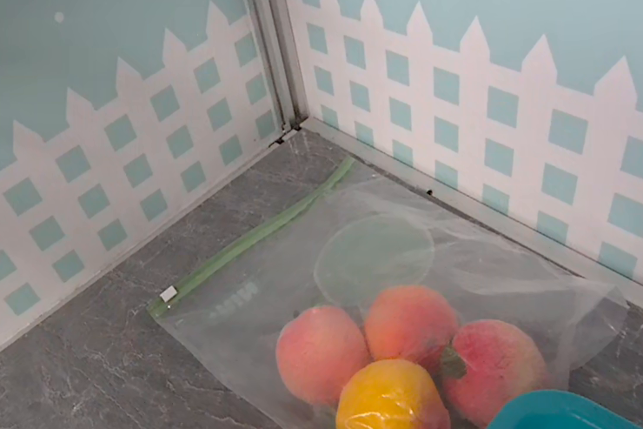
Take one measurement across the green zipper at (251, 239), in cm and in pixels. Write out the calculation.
Real size ≈ 25.6 cm
Edge pixels: (151, 313), (354, 164)
Apparent size = √((354 - 151)² + (313 - 164)²) = 252 px
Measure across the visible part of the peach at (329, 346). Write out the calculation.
Real size ≈ 6.8 cm
Edge pixels: (288, 388), (354, 321)
Apparent size = √((354 - 288)² + (388 - 321)²) = 94 px
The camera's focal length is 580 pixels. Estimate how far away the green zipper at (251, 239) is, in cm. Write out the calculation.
Depth = focal length × real size / apparent size = 580 × 25.6 / 252 = 58.9 cm
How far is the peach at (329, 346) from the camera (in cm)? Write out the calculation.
Depth = focal length × real size / apparent size = 580 × 6.8 / 94 = 42.0 cm
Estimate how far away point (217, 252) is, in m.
0.602
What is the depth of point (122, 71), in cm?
60.8
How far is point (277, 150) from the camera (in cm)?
69.3
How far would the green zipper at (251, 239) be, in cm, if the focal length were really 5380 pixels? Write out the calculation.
Depth = focal length × real size / apparent size = 5380 × 25.6 / 252 = 546.5 cm
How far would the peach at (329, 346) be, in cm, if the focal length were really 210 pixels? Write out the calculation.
Depth = focal length × real size / apparent size = 210 × 6.8 / 94 = 15.2 cm
